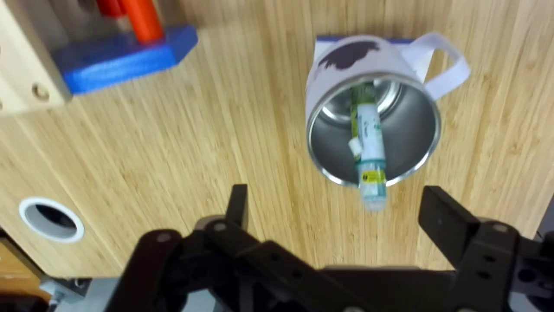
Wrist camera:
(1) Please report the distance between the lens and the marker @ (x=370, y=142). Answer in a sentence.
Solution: The marker @ (x=370, y=142) has a depth from the camera of 23.2cm.
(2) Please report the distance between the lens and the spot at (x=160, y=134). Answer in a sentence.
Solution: The spot at (x=160, y=134) has a depth from the camera of 36.7cm.
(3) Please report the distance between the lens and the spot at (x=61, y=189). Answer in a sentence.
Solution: The spot at (x=61, y=189) has a depth from the camera of 43.9cm.
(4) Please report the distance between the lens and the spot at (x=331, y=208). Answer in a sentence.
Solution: The spot at (x=331, y=208) has a depth from the camera of 41.1cm.
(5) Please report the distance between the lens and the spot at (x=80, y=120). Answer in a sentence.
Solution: The spot at (x=80, y=120) has a depth from the camera of 36.5cm.
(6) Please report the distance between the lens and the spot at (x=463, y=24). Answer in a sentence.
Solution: The spot at (x=463, y=24) has a depth from the camera of 27.0cm.
